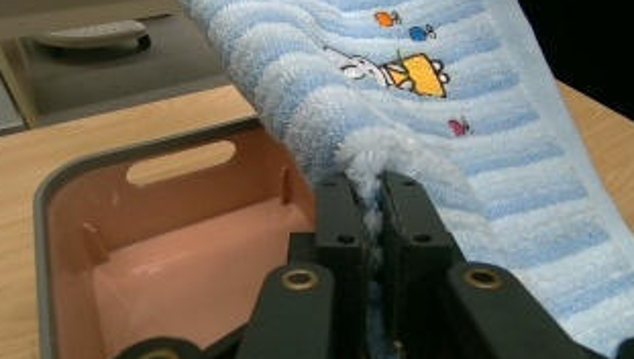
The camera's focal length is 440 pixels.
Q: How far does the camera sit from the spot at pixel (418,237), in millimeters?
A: About 80 mm.
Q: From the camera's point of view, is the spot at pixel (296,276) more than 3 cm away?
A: Yes.
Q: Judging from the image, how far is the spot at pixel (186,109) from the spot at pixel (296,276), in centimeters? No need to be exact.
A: They're about 48 cm apart.
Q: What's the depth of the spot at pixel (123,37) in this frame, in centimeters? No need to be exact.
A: The camera is 178 cm from the spot at pixel (123,37).
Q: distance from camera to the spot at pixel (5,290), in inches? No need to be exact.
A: Somewhere near 13 in.
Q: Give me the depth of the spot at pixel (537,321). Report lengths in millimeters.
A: Its depth is about 60 mm.
